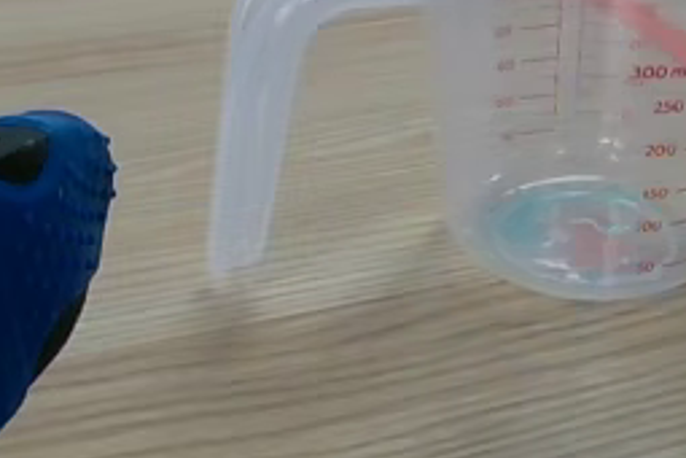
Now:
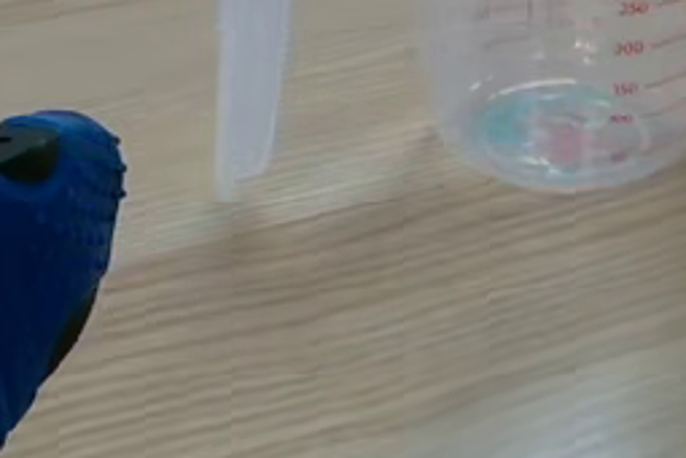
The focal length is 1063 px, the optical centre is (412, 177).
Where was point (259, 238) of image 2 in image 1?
[249, 332]
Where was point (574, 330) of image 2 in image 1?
out of view
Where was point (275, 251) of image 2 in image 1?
[265, 348]
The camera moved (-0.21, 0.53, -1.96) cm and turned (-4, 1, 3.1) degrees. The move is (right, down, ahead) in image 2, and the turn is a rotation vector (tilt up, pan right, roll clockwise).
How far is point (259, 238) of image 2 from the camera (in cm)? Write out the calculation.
In image 1: (249, 332)
Lens distortion: small
Without the rotation = (249, 332) rotated by (4, -1, -3.1) degrees = (238, 266)
Disparity in y = 266 - 238 = 28 px
Pixels from centre = 266 - 177 = 89 px
Depth = (focal length * move down - pixels from centre * move ahead) / disparity = (1063 * 0.53 - 89 * (-1.96)) / 28 = (563.39 - (-174.44)) / 28 = 737.83 / 28 = 26.4 cm
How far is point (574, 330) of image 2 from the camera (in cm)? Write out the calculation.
In image 1: out of view, so can't triangulate
Depth by eye ≈ 23.1 cm
